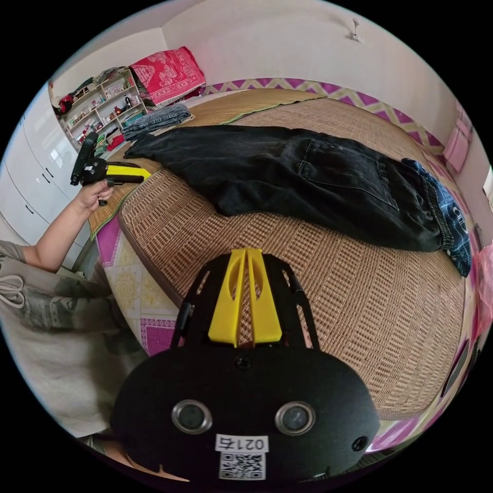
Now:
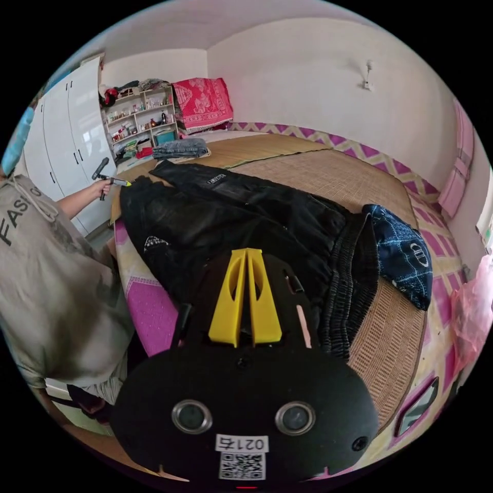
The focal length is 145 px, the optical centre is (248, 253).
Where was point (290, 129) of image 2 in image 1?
[275, 81]
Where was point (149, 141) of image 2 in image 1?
[118, 130]
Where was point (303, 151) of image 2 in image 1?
[302, 100]
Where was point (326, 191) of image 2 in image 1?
hidden
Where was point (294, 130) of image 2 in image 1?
[279, 82]
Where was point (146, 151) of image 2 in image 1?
[117, 140]
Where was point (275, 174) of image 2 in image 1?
[287, 126]
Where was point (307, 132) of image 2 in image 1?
[295, 83]
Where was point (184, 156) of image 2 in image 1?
[162, 126]
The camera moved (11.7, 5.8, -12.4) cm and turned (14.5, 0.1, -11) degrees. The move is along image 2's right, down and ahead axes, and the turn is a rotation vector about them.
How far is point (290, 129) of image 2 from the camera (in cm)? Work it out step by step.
In image 1: (275, 81)
Lens distortion: too large to triangulate
Estimated depth ≈ 193.5 cm
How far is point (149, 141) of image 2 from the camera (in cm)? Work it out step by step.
In image 1: (118, 130)
Lens distortion: too large to triangulate
Estimated depth ≈ 216.9 cm
